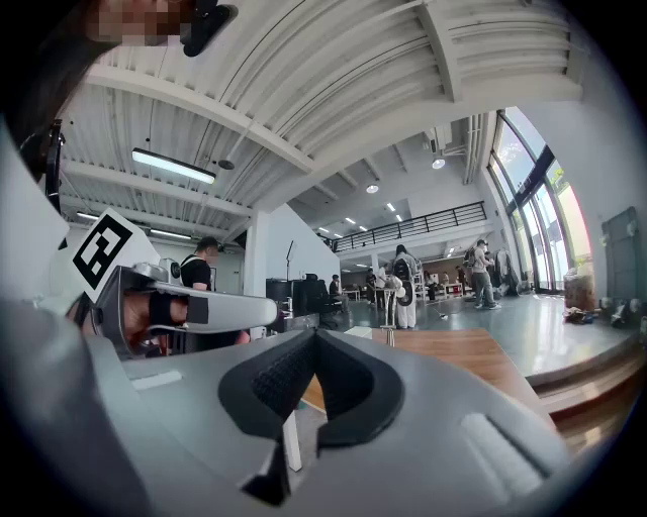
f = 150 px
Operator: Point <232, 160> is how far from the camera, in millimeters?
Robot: 1843 mm.
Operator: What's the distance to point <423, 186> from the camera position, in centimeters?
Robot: 586.0 cm.
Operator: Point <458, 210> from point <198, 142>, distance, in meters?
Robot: 8.053 m.
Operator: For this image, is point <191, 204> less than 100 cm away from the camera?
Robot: No.
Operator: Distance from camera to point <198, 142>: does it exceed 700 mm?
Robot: Yes.
